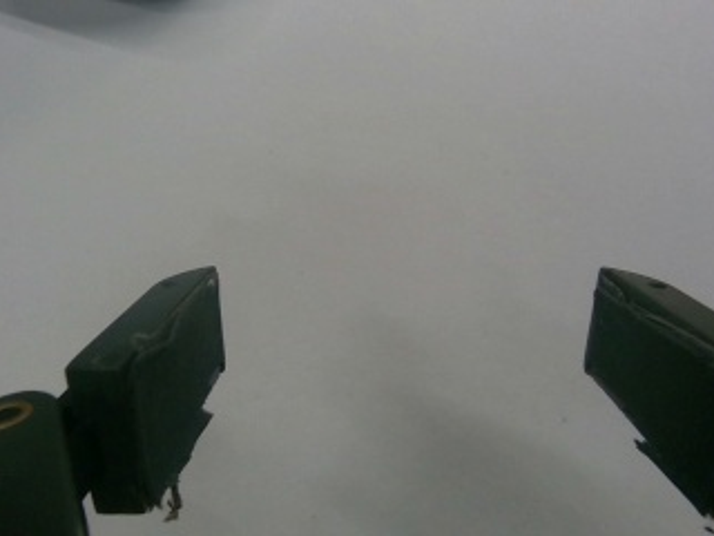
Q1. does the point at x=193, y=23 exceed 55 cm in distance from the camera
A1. nope

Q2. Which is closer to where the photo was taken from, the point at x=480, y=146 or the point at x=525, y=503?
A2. the point at x=525, y=503

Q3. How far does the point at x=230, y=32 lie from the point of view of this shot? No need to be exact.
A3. 23 cm

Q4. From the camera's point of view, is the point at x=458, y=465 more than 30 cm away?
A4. nope

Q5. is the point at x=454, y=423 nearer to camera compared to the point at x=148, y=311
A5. nope

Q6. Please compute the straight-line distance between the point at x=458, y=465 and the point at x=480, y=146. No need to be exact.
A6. 13 cm

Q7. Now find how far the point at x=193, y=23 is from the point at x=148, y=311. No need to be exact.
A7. 21 cm

